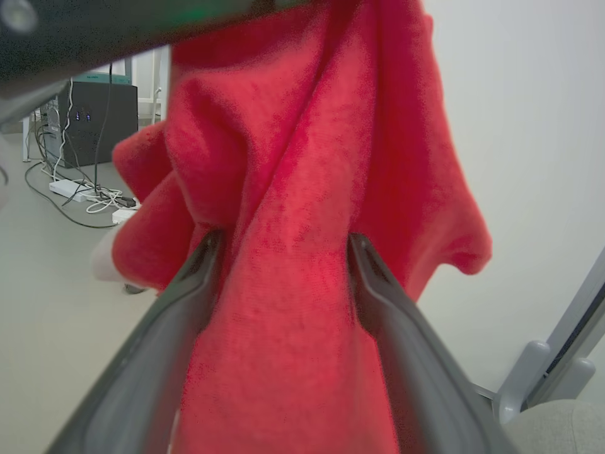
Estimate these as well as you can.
sensor-to-point (46, 212) distance ... 118.1 centimetres
closer to viewer point (602, 124) vs point (97, 146) ... point (602, 124)
3D dist point (79, 108) to point (568, 268) ... 209.1 centimetres
camera proximity point (568, 268) vs point (79, 108) ... point (568, 268)
foreground pick, point (484, 144) vs point (106, 152) ... point (484, 144)
direct distance point (46, 212)–point (602, 124) ... 167.4 centimetres
